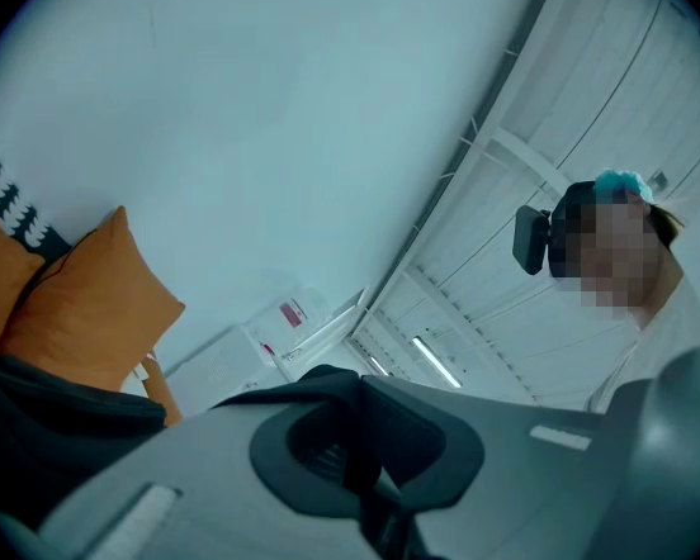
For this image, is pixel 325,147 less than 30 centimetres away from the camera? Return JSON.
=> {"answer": false}
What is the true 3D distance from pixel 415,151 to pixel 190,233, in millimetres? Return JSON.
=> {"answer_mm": 1217}
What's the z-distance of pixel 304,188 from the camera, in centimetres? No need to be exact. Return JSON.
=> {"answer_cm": 72}
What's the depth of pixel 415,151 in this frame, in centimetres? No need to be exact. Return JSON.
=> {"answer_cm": 101}
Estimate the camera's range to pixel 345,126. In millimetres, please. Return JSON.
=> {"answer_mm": 598}
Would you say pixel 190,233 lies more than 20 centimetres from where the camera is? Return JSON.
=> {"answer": true}
